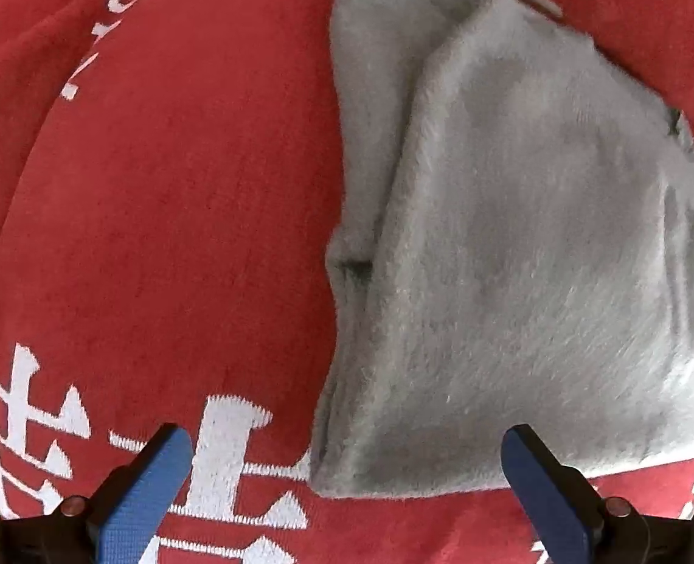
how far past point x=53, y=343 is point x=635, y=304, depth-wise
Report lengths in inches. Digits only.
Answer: 1.6
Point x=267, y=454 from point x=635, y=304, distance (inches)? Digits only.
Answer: 8.0
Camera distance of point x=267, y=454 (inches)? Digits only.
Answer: 5.3
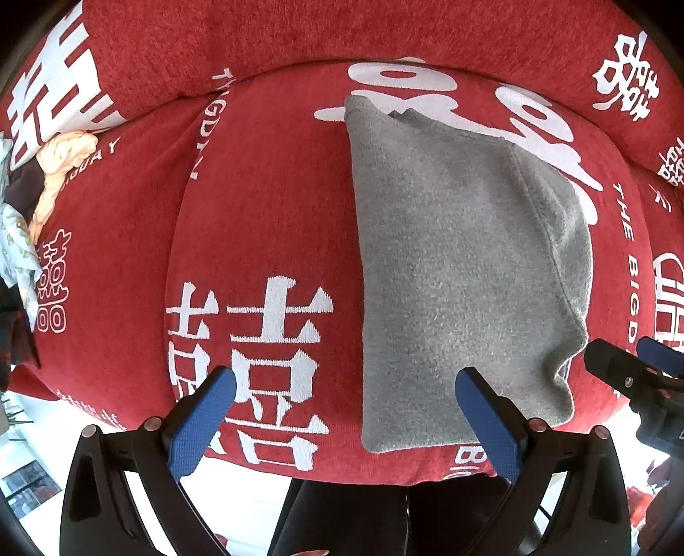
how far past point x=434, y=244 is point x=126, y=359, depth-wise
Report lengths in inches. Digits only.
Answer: 2.8
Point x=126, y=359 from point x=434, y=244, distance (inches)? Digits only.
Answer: 14.0
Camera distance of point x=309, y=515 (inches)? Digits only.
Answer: 10.6
